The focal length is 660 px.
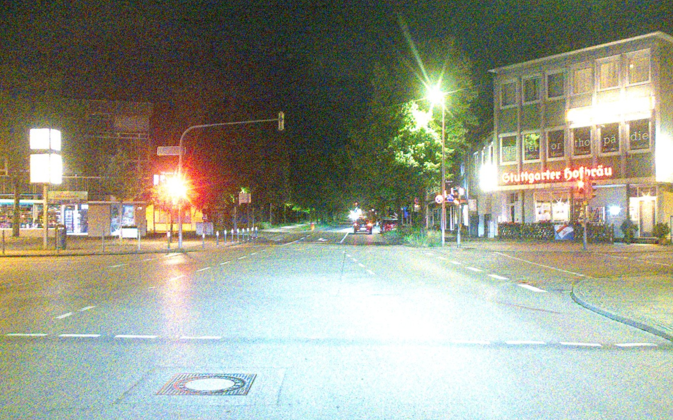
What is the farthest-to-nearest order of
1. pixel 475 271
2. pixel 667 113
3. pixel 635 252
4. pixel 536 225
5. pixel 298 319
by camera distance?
pixel 536 225 → pixel 667 113 → pixel 635 252 → pixel 475 271 → pixel 298 319

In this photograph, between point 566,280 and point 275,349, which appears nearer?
point 275,349

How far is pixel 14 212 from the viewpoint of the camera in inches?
2000

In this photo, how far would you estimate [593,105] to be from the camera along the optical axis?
35.8 m

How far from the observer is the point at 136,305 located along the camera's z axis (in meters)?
11.5

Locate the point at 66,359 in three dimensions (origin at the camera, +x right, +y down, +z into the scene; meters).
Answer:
(-2.88, 1.52, 7.11)

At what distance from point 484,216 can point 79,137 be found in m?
29.7

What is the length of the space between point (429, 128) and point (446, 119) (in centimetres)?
225

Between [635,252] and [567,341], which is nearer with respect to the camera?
[567,341]

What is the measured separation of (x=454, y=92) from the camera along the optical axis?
39.2 metres

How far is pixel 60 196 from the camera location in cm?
5072

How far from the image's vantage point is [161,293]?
1316cm

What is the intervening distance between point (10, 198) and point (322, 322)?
48.0 m

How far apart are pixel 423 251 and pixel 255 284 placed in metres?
17.5

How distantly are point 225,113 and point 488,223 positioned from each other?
83.0 ft

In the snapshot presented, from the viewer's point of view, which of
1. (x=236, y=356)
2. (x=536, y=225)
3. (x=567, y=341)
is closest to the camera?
(x=236, y=356)

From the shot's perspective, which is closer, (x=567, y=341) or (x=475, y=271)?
(x=567, y=341)

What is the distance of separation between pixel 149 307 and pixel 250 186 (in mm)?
49167

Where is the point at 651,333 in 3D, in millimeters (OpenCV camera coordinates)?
(4332, 1617, 9021)

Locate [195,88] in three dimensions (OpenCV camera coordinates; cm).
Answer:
(-1279, -1052, 6047)

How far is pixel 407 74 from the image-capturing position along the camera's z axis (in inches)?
1661

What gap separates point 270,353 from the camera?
24.4 feet

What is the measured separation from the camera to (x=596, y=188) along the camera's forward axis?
125ft
